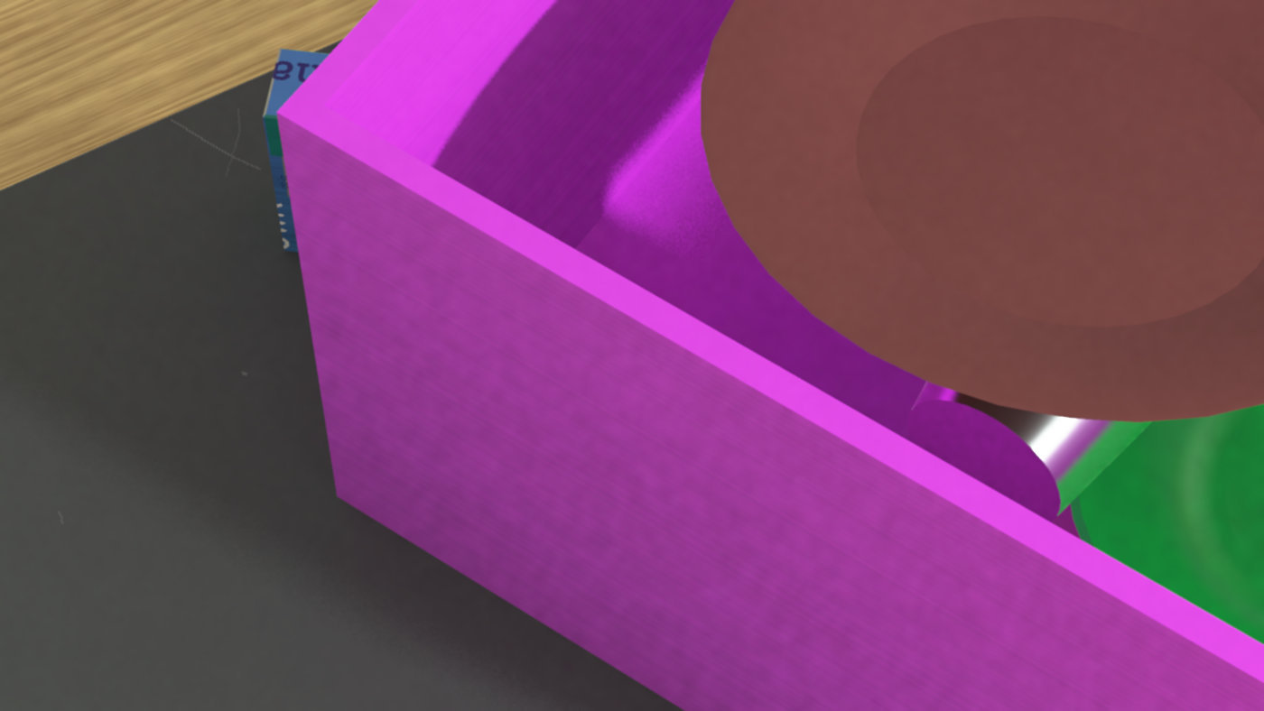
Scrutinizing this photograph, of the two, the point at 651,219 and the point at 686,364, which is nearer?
the point at 686,364

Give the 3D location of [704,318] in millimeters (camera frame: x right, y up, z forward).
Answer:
(25, 13, 1226)

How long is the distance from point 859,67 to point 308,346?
24.8cm

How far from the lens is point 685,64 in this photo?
124.5cm

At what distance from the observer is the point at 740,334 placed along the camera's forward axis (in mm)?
1222

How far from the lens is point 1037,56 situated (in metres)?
1.090

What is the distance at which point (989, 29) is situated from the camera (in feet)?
3.598

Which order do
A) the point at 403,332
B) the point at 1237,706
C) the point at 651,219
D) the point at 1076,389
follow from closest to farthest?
1. the point at 1237,706
2. the point at 1076,389
3. the point at 403,332
4. the point at 651,219

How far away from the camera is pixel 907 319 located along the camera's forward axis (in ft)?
3.290

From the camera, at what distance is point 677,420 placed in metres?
0.998

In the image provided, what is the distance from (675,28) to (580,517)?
211 mm

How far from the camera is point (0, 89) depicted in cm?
215.7

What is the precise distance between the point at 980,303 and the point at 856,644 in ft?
0.350

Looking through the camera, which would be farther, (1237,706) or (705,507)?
(705,507)

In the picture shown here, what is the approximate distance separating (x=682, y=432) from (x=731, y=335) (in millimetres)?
223

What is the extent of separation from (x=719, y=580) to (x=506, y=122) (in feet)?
0.563

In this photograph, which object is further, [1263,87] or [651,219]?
[651,219]

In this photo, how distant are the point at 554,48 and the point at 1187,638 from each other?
325mm

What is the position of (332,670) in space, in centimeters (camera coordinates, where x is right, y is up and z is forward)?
(-9.8, -10.3, 115.8)

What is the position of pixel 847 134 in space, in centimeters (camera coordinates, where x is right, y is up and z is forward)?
(6.5, 6.6, 106.1)

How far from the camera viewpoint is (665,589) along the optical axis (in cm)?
108.8

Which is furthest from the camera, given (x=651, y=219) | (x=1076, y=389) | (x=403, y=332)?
(x=651, y=219)

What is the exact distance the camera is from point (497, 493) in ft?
3.643
